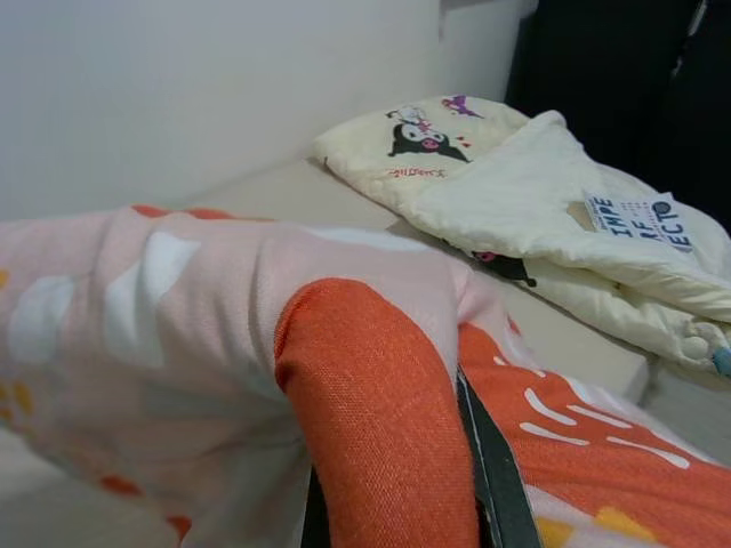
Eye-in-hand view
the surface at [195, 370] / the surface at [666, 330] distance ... 83.3 cm
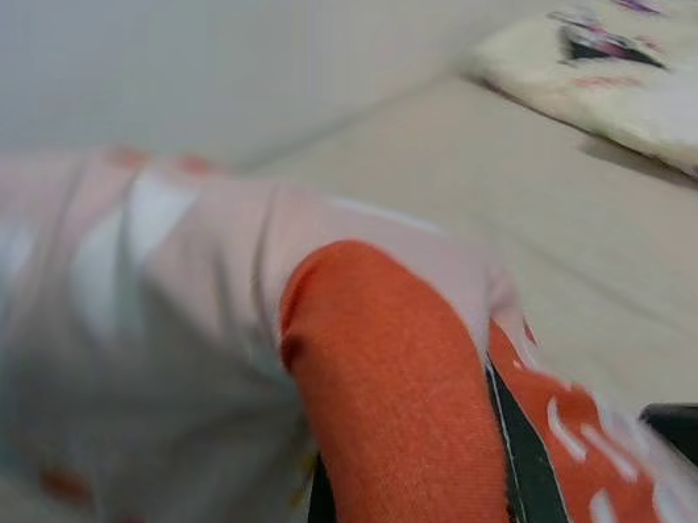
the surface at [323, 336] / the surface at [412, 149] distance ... 85.4 cm
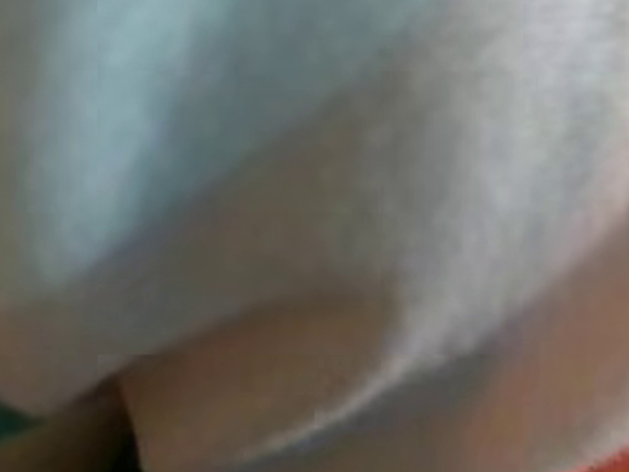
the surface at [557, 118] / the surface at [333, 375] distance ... 2.3 cm
